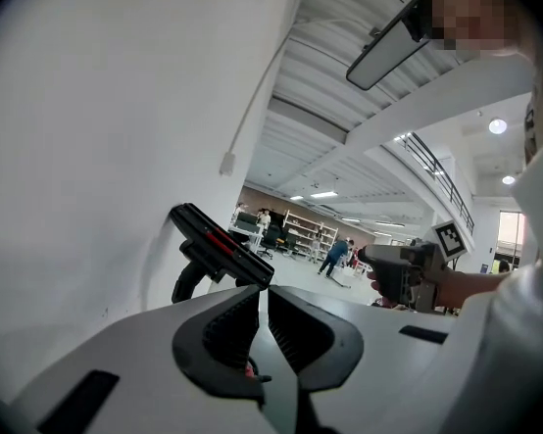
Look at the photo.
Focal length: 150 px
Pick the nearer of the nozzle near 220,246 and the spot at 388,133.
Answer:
The nozzle near 220,246 is closer.
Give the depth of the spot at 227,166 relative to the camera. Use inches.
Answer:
23.3 inches from the camera.
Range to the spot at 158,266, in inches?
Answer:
Roughly 11.2 inches.
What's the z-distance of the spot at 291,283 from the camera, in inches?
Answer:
That's 141.1 inches.
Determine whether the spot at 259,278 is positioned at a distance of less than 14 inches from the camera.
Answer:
yes
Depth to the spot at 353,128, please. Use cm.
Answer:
Somewhere near 166.7 centimeters.
